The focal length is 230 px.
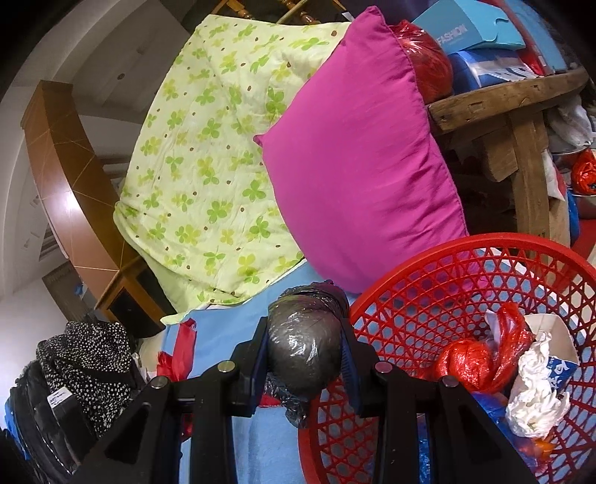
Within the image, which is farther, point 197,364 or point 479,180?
point 197,364

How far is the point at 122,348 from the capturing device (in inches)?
31.27

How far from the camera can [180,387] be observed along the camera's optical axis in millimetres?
68

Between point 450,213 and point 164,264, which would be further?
point 164,264

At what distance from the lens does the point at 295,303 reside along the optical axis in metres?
0.122

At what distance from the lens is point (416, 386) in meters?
0.067

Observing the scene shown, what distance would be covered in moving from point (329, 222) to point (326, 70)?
207 mm

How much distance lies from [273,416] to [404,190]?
36.3cm

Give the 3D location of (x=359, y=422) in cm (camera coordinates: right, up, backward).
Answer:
(5.1, -14.0, -15.8)

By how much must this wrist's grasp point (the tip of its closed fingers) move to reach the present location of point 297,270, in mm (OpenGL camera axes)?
(-15, 5, -637)

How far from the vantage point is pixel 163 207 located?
3.293 ft

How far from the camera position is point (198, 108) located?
33.59 inches

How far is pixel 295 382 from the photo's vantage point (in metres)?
0.096

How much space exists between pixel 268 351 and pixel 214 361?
561 mm

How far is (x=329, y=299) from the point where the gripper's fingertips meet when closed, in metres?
0.022

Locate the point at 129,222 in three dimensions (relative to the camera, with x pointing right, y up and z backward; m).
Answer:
(-0.971, 0.219, -1.005)

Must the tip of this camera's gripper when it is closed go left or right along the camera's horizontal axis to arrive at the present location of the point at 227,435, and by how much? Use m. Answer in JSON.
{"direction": "left", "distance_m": 0.022}

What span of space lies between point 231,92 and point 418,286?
0.882m

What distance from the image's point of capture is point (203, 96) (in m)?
0.832

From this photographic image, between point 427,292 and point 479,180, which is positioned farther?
point 479,180

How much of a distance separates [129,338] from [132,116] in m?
3.208

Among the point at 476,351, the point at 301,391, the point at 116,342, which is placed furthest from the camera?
the point at 116,342

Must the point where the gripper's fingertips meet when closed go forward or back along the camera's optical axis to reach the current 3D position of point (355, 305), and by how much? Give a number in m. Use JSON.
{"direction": "forward", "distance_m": 0.067}

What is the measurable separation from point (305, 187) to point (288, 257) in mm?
588

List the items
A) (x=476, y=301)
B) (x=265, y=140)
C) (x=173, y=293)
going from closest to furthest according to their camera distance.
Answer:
(x=476, y=301) → (x=265, y=140) → (x=173, y=293)

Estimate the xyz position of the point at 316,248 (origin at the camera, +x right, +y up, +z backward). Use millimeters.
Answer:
(25, 23, -398)

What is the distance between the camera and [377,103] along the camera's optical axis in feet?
0.572
